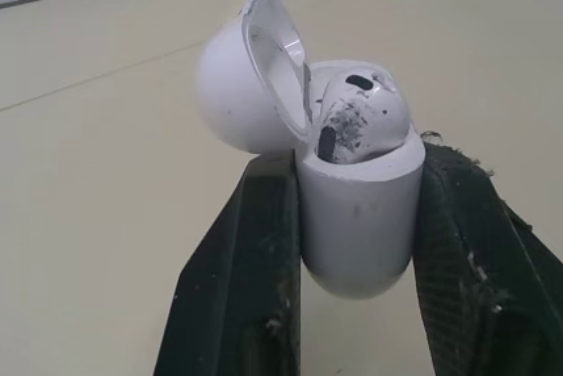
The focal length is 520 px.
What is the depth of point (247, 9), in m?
0.078
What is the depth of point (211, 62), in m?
0.075
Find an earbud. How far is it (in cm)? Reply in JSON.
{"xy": [365, 115], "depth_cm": 7.5}
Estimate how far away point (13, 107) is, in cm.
27.3
